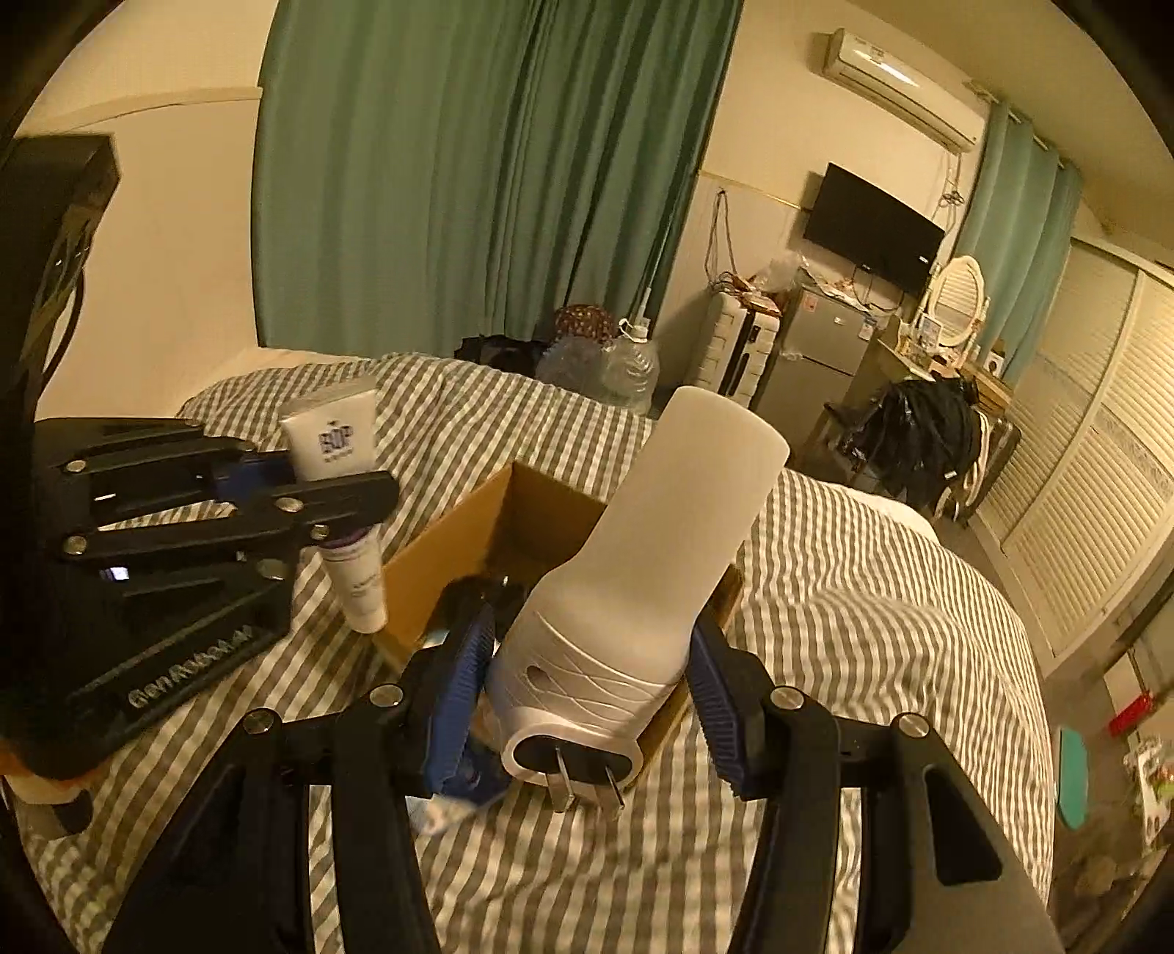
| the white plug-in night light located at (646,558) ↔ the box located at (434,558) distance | 28 cm |
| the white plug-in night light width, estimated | 3 cm |
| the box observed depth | 34 cm |
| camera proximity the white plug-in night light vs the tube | the white plug-in night light |
